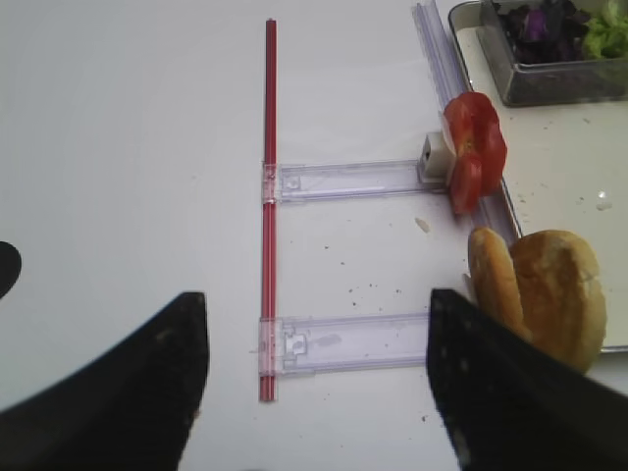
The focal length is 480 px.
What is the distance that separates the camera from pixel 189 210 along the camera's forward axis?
15.71 inches

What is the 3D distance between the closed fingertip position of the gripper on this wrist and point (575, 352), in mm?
192

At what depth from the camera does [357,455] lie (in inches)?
11.61

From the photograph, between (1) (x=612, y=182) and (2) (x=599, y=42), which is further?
(2) (x=599, y=42)

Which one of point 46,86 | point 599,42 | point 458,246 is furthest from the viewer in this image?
point 46,86

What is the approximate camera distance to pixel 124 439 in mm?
72

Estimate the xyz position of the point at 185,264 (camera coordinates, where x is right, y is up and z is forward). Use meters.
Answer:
(-0.100, -0.040, 0.371)

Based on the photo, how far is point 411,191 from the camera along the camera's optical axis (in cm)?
39.9

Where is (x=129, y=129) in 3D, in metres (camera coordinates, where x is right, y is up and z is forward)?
(-0.174, 0.079, 0.452)

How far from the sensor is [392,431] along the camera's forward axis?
302 millimetres

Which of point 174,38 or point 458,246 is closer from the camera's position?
point 458,246

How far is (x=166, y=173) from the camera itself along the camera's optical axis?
422 mm

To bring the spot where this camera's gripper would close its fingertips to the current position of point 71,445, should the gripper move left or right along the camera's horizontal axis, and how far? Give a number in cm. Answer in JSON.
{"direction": "left", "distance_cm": 3.0}

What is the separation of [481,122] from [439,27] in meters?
0.20

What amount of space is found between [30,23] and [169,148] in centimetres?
27.3

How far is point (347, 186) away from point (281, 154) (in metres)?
0.07

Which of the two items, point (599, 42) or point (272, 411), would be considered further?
point (599, 42)

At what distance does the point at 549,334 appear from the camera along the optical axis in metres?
0.27

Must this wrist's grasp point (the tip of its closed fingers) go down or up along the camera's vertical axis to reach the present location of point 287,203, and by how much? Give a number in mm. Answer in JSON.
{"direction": "up", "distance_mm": 36}

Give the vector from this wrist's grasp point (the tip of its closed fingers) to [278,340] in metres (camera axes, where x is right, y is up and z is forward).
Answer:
(-0.027, -0.061, 0.214)

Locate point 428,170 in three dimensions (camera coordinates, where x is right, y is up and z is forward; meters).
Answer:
(0.091, 0.034, 0.387)

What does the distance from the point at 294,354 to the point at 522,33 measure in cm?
37.4

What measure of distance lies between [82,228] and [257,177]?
0.15 metres

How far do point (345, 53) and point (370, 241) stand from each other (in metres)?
0.23

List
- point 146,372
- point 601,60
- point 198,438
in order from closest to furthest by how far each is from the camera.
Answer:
point 146,372, point 198,438, point 601,60

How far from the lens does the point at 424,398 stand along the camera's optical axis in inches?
12.26

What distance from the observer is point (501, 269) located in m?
0.26
